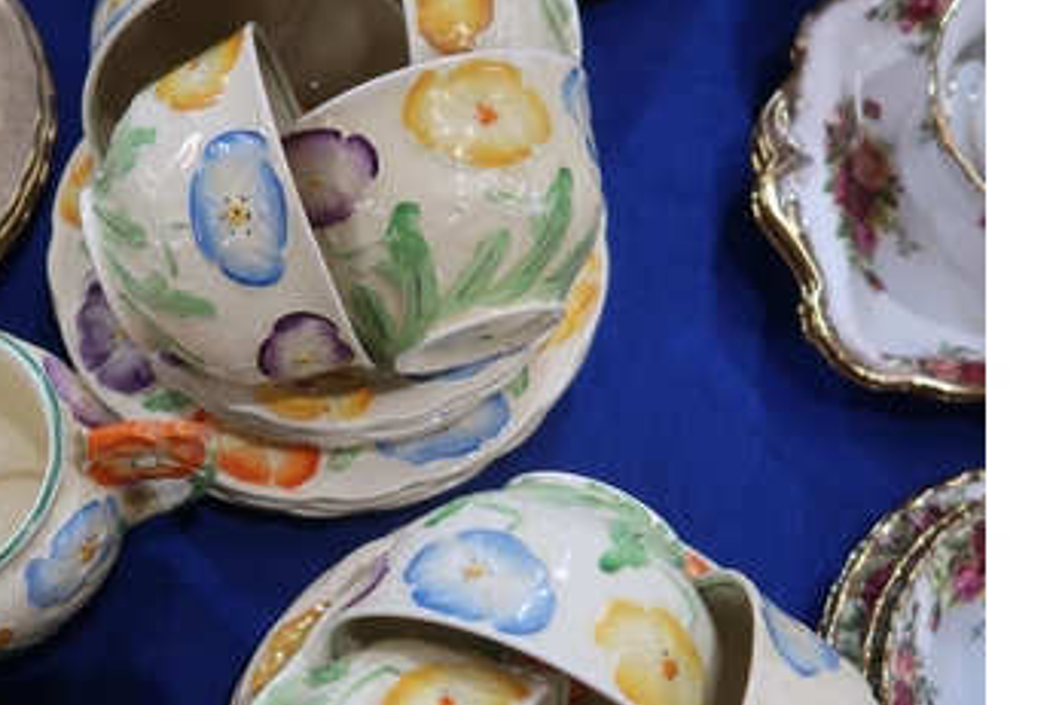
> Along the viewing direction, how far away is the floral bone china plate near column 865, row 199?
Roughly 582 millimeters.
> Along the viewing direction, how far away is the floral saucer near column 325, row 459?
Roughly 515 millimeters.
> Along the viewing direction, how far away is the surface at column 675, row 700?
Roughly 394 millimeters.
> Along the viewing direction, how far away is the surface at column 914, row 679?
Roughly 538 millimeters.
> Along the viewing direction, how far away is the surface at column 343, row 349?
Roughly 452 millimeters.
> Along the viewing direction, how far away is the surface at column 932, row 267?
Roughly 578 millimeters.
